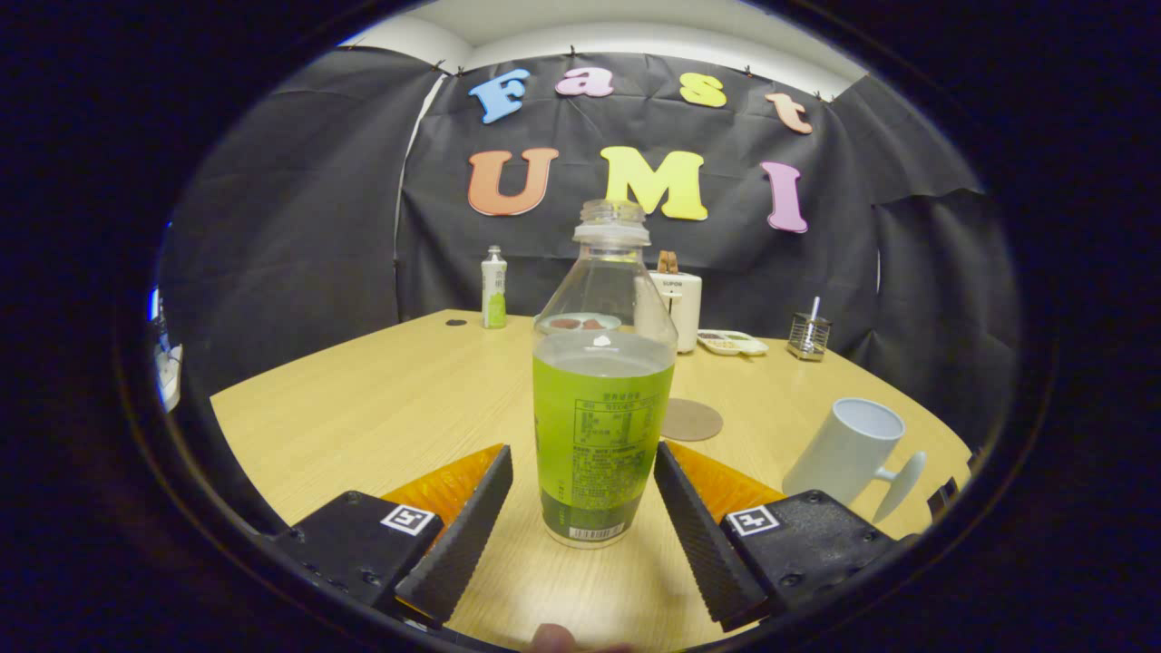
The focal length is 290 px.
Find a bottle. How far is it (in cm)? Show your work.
Location: (602, 327)
Edge pixels: (533, 372), (671, 375)
Apparent span = sqrt((671 - 533)**2 + (375 - 372)**2) = 138 px
True span ~ 5.4 cm
Distance = focal length * true span / apparent span = 290 * 5.4 / 138 = 11.3 cm
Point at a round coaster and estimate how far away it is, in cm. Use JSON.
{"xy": [691, 424], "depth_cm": 28.6}
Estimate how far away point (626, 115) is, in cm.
70.4
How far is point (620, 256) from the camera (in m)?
0.12
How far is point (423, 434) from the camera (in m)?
0.22
